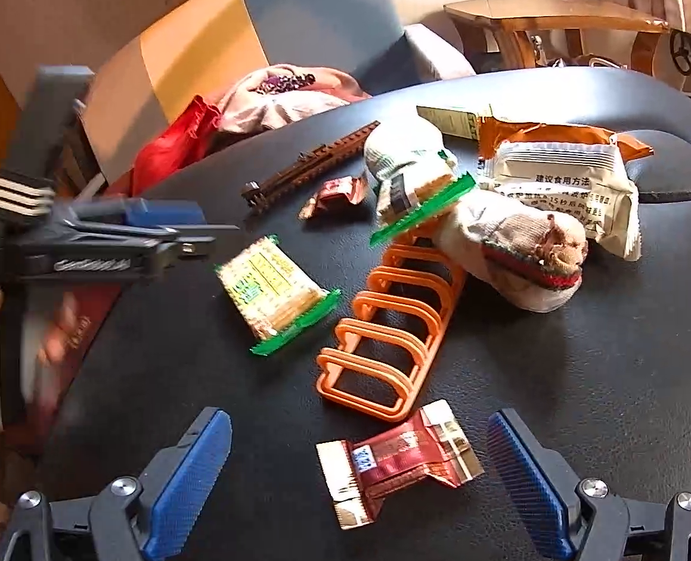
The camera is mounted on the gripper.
1. How much more distant from the viewpoint is the spot at pixel (x=83, y=208) than the spot at pixel (x=440, y=406)? No need to be exact.
4 cm behind.
2. need distance the spot at pixel (x=440, y=406) to the spot at pixel (x=83, y=208)
No need to be exact.
About 24 cm, straight-line.
3. If I'm looking through this camera, how far away is the spot at pixel (x=424, y=279)? No need to be exact.
Estimated at 19 cm.
4. Which of the spot at pixel (x=526, y=492) or the spot at pixel (x=651, y=348) is the shorter distance from the camera?
It's the spot at pixel (x=526, y=492).
5. At what distance from the camera does the spot at pixel (x=586, y=192) appear? No need to be exact.
The spot at pixel (x=586, y=192) sits about 16 cm away.
